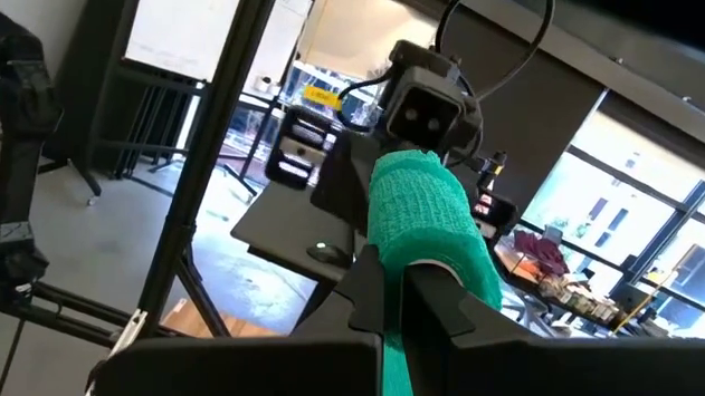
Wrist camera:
The surface at <628, 41> sits 10.0 feet from the camera.
The camera is separated from the surface at <559, 153> by 10.8 feet.
The estimated distance from the surface at <430, 58> to the surface at <559, 153> is 11.6 feet.
The distance between the lens and the surface at <603, 308> is 7.0 feet.
The surface at <573, 152> and the surface at <304, 17> sit about 8.9 feet from each other.
The nearer to the camera, of the surface at <430, 58> and the surface at <573, 152>, is the surface at <430, 58>.
